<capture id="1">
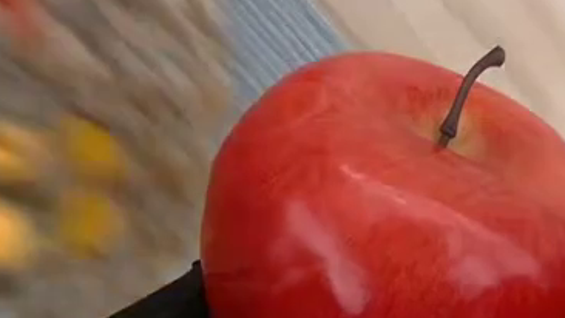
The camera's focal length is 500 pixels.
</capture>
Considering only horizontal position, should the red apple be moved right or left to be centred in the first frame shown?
left

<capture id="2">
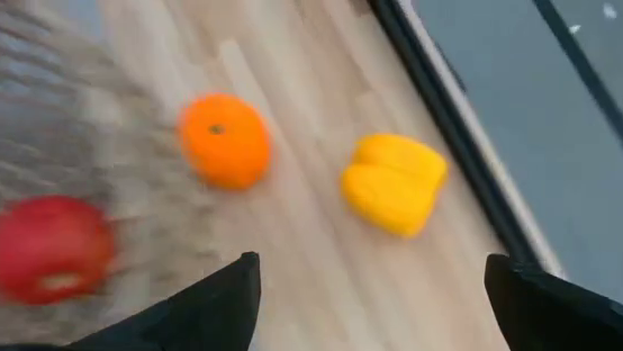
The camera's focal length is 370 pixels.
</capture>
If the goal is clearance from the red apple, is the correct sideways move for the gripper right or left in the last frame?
right

